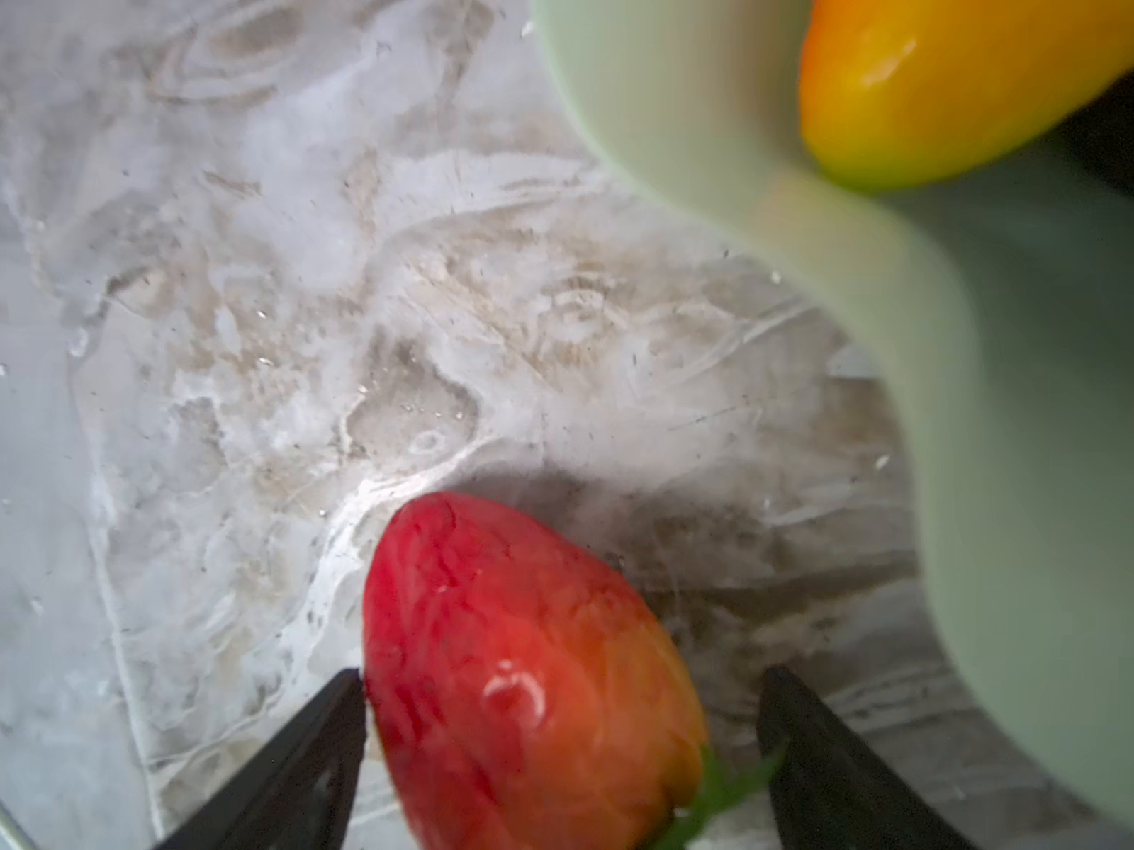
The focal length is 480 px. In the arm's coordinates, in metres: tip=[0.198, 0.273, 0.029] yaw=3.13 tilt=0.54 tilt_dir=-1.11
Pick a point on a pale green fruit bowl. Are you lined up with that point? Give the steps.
Pale green fruit bowl: pixel (1049, 308)
Going straight down, the gripper lands at: (560, 691)
Gap right in the image ≈ 0.084 m
Gap up in the image ≈ 0.068 m
Image right, in the arm's axes = (cos(yaw), sin(yaw)) = (cos(3.13), sin(3.13)) = (-1.000, 0.012)
Image up, in the arm's axes = (-sin(yaw), cos(yaw)) = (-0.012, -1.000)
Move = gap right * image right + gap up * image up = 0.084 * (-1.000, 0.012) + 0.068 * (-0.012, -1.000) = (-0.085, -0.067) m
New position = tip + move = (0.198, 0.273) + (-0.085, -0.067) = (0.113, 0.206) m
Distance to move = sqrt((-0.085)^2 + (-0.067)^2) = 0.108 m
Lined up (within 0.02 m)? 0.108 >= 0.02, so no
